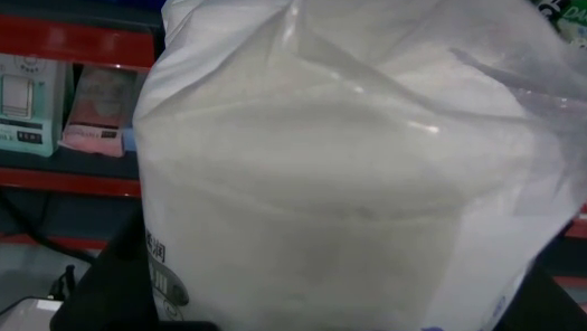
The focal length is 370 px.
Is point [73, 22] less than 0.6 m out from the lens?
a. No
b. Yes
b
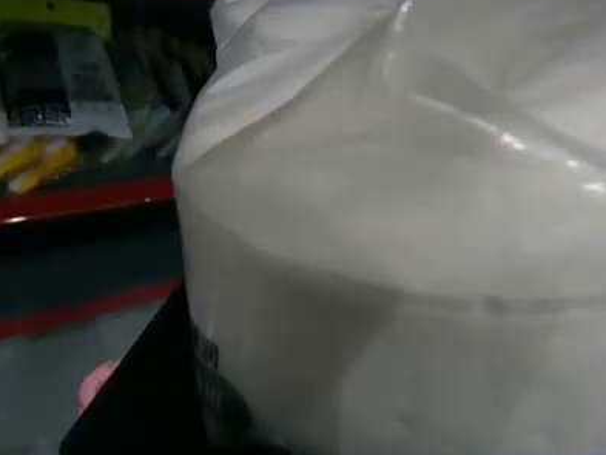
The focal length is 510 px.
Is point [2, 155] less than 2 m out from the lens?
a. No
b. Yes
b
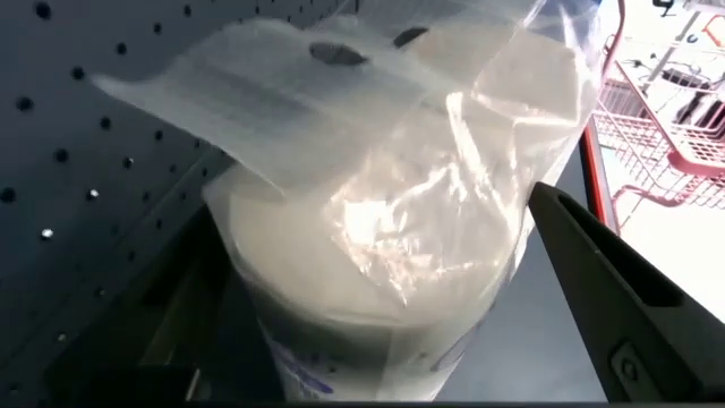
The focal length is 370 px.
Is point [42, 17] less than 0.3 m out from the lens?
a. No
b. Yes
b
